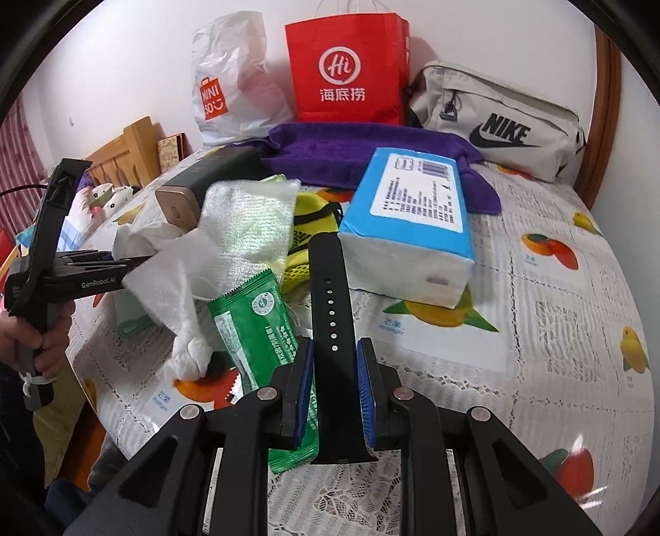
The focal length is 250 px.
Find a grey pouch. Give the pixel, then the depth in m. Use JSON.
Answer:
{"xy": [495, 119], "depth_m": 0.310}

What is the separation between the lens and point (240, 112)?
42.7 centimetres

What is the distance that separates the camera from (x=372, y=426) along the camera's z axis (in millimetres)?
67

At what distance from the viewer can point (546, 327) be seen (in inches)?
5.98

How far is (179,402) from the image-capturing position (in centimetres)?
13.5

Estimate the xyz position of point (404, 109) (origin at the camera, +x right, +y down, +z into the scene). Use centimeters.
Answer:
(13.7, -34.1, 40.8)

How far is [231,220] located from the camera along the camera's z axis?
183 mm

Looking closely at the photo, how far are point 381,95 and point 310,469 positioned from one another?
53.5 cm

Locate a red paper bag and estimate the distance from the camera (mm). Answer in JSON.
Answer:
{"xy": [342, 69], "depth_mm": 361}

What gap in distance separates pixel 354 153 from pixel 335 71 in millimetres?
199

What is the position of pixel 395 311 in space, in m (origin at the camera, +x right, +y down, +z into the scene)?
(0.043, 0.022, 0.177)

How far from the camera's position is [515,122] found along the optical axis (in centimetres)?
29.6

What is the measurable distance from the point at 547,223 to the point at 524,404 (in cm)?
25.8

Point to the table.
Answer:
(557, 329)

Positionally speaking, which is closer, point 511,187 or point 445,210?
point 445,210

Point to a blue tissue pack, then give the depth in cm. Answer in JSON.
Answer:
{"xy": [413, 222], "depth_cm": 15.4}

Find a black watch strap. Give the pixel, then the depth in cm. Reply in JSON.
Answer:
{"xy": [332, 304], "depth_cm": 12.7}

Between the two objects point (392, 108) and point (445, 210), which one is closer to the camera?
point (445, 210)

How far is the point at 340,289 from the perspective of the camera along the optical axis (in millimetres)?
131

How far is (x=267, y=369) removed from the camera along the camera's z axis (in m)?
0.14

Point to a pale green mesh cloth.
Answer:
[248,218]

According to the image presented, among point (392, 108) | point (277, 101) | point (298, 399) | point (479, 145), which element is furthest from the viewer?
point (277, 101)

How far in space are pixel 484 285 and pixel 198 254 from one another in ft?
0.76
